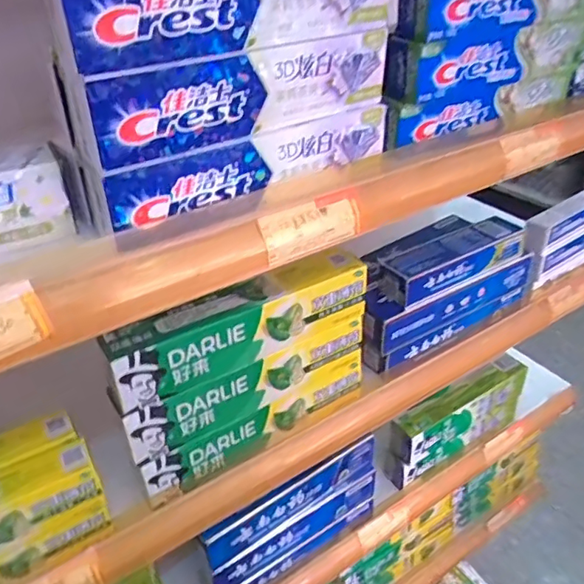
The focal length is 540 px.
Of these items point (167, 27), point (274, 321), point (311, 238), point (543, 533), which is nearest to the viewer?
point (167, 27)

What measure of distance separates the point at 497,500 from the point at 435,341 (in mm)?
582

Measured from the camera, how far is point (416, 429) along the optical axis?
728 mm

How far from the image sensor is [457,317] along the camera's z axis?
2.022 feet

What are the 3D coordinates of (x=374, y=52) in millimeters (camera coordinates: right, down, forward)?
(61, -178, 400)

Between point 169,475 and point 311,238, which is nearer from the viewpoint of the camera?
point 311,238

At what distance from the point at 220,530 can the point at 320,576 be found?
23.1 centimetres

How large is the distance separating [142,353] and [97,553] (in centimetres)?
18.6

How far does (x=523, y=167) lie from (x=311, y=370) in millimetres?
287

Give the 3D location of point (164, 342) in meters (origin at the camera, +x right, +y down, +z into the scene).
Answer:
(-0.097, 0.038, 0.413)

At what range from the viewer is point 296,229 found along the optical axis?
403 millimetres

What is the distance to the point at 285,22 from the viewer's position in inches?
13.71

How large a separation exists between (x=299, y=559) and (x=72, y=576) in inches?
12.23

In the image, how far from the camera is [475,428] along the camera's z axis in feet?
2.655

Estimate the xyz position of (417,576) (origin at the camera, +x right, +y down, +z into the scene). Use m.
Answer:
(0.230, 0.521, 1.008)

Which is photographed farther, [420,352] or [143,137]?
[420,352]

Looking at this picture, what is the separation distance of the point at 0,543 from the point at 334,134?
15.31 inches

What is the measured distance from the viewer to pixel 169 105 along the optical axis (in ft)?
1.075

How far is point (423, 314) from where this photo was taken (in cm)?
58.0

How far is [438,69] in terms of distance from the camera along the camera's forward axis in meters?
0.441

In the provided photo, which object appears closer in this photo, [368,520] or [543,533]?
[368,520]

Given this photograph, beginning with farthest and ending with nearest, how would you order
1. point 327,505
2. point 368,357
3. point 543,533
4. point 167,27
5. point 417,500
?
point 543,533
point 417,500
point 327,505
point 368,357
point 167,27

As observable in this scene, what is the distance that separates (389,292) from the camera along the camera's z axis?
57.5 centimetres
